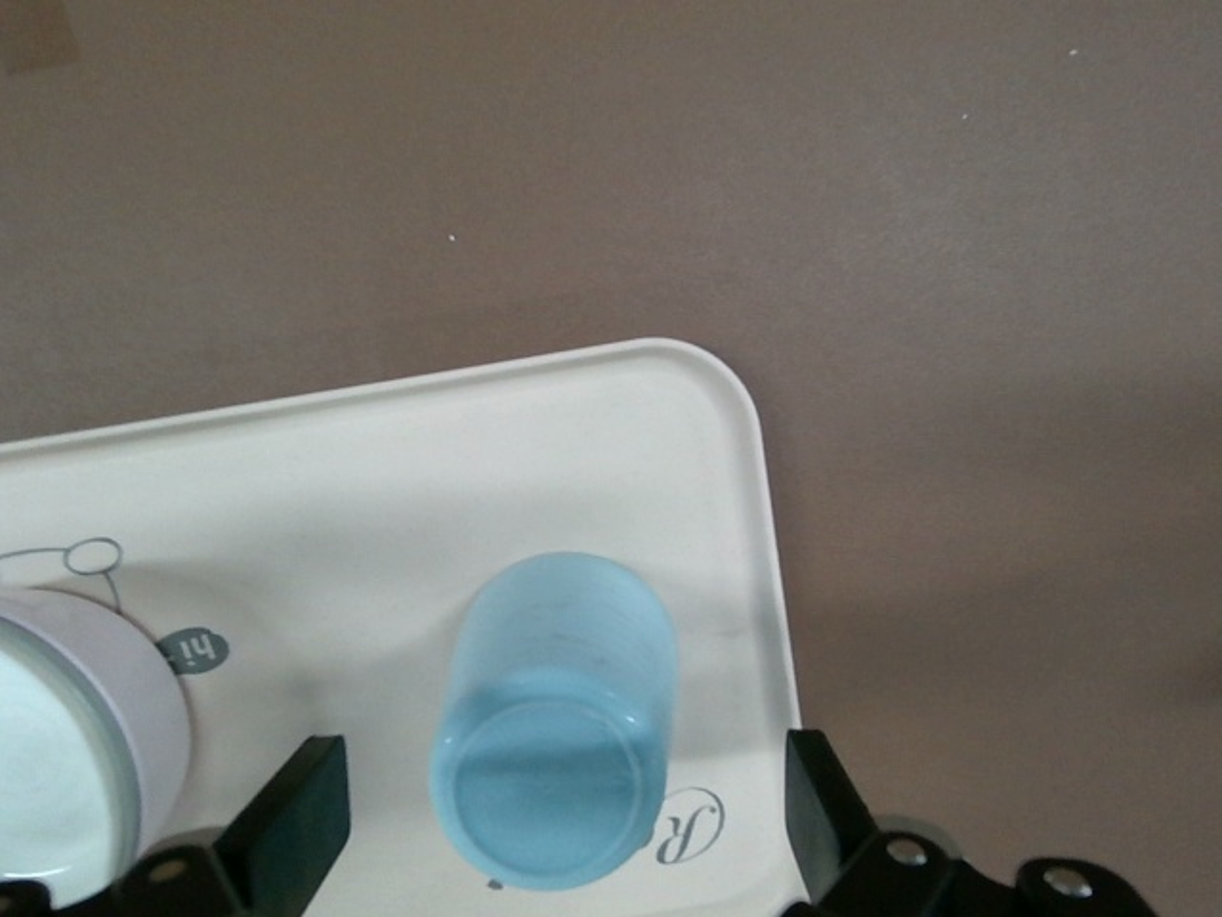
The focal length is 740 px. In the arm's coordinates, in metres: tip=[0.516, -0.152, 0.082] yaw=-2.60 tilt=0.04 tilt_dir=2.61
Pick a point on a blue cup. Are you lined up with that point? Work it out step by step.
Blue cup: pixel (560, 723)
Spot straight below the gripper: (570, 745)
Error right in the picture ≈ -0.003 m
Error up in the picture ≈ 0.005 m
Picture right, in the arm's axes = (cos(yaw), sin(yaw)) = (cos(-2.60), sin(-2.60)) = (-0.857, -0.516)
Picture up, in the arm's axes = (-sin(yaw), cos(yaw)) = (0.516, -0.857)
Move = error right × picture right + error up × picture up = -0.003 × (-0.857, -0.516) + 0.005 × (0.516, -0.857) = (0.005, -0.003) m
Target = tip + move = (0.516, -0.152) + (0.005, -0.003) = (0.521, -0.155) m
Distance to move = √(0.005² + (-0.003)²) = 0.006 m
Lined up (within 0.02 m)? 0.006 < 0.02, so yes
